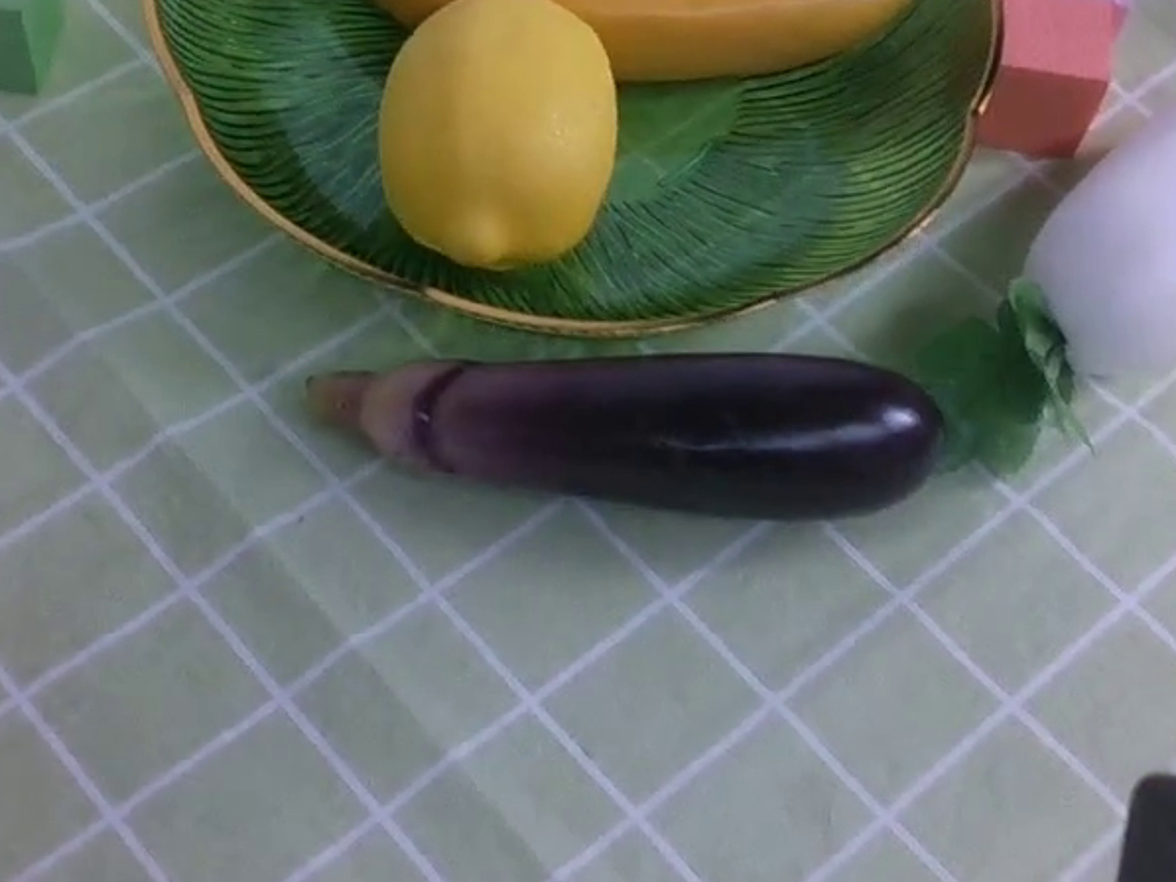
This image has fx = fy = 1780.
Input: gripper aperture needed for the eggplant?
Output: 3.8 cm
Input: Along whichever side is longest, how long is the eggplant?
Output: 15.1 cm
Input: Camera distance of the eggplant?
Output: 43.6 cm
